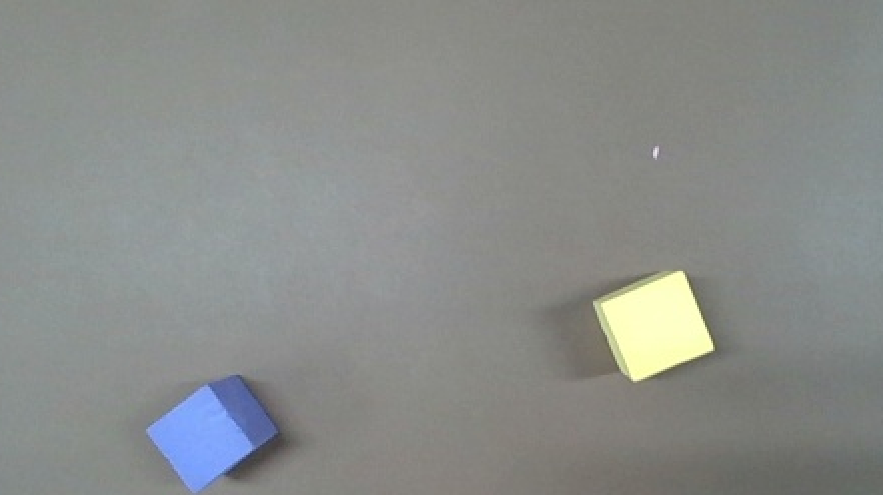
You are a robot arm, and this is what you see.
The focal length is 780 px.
Query: Tell me the width of the blue block in the real world. Report lengths in mm. Digits only.
Result: 78
